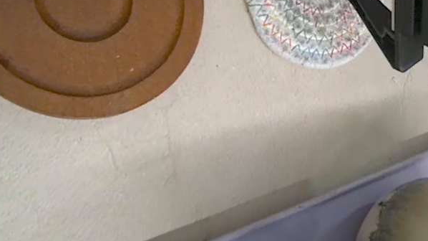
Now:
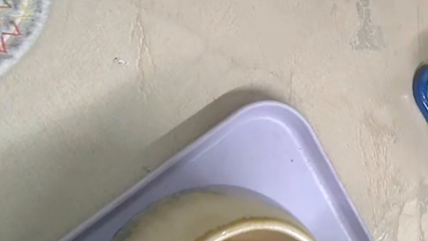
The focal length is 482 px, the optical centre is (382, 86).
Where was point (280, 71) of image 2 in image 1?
out of view
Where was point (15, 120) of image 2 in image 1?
[342, 99]
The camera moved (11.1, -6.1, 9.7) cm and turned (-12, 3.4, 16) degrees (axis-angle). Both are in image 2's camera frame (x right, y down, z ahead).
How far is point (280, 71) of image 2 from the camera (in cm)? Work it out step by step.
Same point in image 1: out of view, so can't triangulate
Estimated depth: about 29.6 cm
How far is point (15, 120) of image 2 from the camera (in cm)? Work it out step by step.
Same point in image 1: (342, 99)
Lens distortion: small
Without the rotation = (342, 99) rotated by (12, -3.4, -16) degrees = (304, 13)
Shift in x = 304 - 15 = 289 px
Pixels from centre = 304 - 382 = -78 px
Depth = (focal length * move right - pixels from centre * move ahead) / shift = (482 * 11.1 - (-78) * 9.7) / 289 = (5350.2 - (-756.6)) / 289 = 6106.8 / 289 = 21.1 cm
